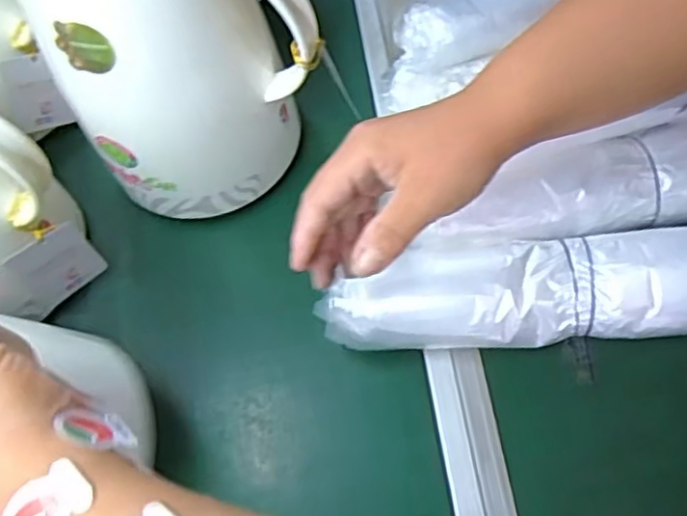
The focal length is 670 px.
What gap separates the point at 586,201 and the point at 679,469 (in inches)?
7.70

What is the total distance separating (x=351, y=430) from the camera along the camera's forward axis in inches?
19.21

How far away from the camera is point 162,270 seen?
55.5cm

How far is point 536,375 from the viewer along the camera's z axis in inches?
19.01

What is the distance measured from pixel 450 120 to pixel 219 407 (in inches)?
11.15

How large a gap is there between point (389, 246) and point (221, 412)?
0.229m

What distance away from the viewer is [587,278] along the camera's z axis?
457 millimetres

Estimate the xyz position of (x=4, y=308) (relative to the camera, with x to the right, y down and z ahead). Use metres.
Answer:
(-0.241, 0.035, 0.504)

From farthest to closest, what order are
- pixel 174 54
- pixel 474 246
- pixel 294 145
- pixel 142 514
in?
pixel 294 145 > pixel 474 246 > pixel 174 54 > pixel 142 514

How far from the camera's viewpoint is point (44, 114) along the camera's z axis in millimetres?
588

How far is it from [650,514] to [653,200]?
0.222 m

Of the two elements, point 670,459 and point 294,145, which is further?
point 294,145

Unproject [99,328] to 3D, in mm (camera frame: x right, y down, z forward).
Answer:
(-186, 54, 537)

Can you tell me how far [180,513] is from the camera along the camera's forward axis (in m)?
0.218

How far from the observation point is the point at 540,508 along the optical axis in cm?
44.8

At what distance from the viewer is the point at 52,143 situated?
0.611 m

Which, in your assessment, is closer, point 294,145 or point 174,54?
point 174,54

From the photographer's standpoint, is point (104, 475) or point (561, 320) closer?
point (104, 475)

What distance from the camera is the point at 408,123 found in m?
0.342

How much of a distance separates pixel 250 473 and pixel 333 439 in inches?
2.43

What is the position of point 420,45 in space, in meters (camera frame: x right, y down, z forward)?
(0.059, -0.161, 0.503)

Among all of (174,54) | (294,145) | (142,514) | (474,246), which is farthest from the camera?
(294,145)

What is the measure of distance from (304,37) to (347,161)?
14.2cm
